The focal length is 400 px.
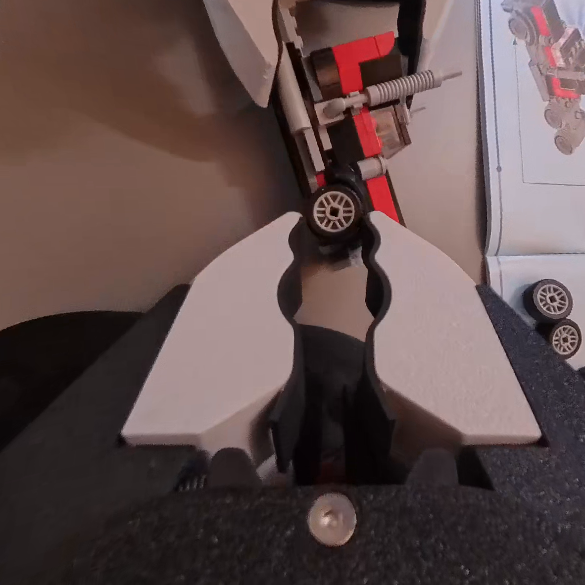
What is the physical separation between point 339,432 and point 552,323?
0.12m

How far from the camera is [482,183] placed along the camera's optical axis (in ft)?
0.61

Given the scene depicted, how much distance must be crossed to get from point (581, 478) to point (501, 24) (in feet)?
0.71

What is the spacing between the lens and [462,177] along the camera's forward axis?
0.18 meters

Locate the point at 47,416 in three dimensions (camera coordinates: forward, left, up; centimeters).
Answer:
(7.4, 3.9, -1.9)

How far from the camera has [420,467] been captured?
6.0 centimetres

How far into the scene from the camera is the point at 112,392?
0.252 ft

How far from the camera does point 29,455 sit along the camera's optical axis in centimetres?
6.9

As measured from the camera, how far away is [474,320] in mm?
83

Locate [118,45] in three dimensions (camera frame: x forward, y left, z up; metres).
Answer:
(0.167, 0.071, 0.106)

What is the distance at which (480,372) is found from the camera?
0.239 feet

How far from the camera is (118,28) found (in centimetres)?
16.6

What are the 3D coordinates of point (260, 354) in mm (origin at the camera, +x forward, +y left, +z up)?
(81, 5, -11)

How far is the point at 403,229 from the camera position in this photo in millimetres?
113
